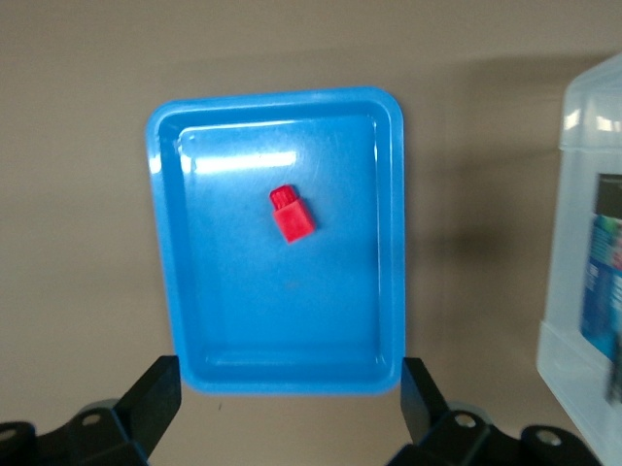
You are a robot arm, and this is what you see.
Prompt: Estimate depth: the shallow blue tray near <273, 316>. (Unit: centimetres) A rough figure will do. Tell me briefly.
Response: Looks like 45 cm.

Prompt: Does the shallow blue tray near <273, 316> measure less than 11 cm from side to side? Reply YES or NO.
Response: NO

